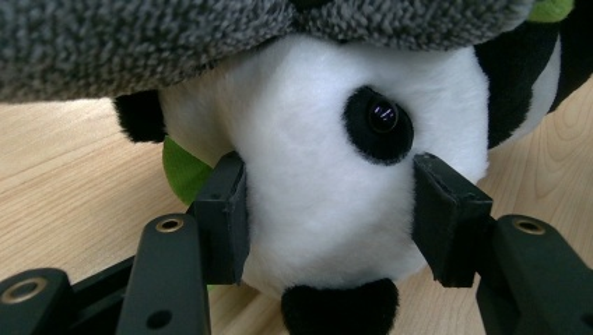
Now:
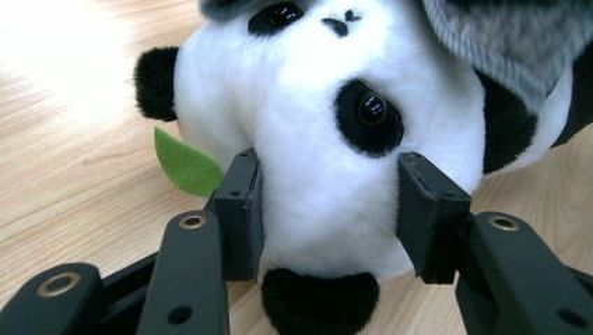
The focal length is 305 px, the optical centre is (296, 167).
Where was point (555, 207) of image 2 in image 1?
[539, 158]
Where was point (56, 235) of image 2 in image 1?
[64, 183]
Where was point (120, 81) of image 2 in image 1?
hidden
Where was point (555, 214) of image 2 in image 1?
[538, 164]
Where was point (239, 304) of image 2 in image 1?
hidden
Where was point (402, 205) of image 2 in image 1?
on the gripper
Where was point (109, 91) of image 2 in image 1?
hidden
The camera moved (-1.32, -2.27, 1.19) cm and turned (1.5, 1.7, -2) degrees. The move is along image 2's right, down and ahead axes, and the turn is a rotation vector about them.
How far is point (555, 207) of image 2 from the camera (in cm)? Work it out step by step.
In image 1: (539, 158)
Lens distortion: small
Without the rotation = (539, 158) rotated by (-1.5, -1.7, 2) degrees = (525, 174)
Disparity in y = 174 - 207 = -33 px
Pixels from centre = 174 - 167 = 7 px
Depth = (focal length × move down - pixels from centre × move ahead) / disparity = (305 × (-2.27) - 7 × 1.19) / (-33) = (-692.35 - 8.33) / (-33) = -700.68 / (-33) = 21.2 cm
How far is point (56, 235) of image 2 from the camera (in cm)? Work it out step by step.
In image 1: (64, 183)
Lens distortion: small
Without the rotation = (64, 183) rotated by (-1.5, -1.7, 2) degrees = (48, 183)
Disparity in y = 183 - 235 = -52 px
Pixels from centre = 183 - 167 = 16 px
Depth = (focal length × move down - pixels from centre × move ahead) / disparity = (305 × (-2.27) - 16 × 1.19) / (-52) = (-692.35 - 19.04) / (-52) = -711.39 / (-52) = 13.7 cm
